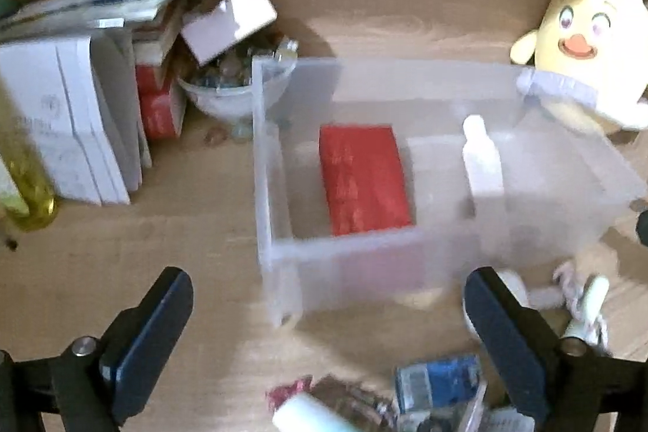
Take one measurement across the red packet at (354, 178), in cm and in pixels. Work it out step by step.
Real span ≈ 5.9 cm
Edge pixels: (323, 184), (403, 169)
Span in the image = sqrt((403 - 323)^2 + (184 - 169)^2) = 81 px
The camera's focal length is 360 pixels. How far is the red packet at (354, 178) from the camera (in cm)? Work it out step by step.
Depth = focal length * real span / span in the image = 360 * 5.9 / 81 = 26.2 cm
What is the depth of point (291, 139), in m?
0.298
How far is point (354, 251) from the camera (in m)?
0.147
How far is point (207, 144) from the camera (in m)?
0.298
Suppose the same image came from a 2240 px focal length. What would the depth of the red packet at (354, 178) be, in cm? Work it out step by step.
Depth = focal length * real span / span in the image = 2240 * 5.9 / 81 = 163.2 cm
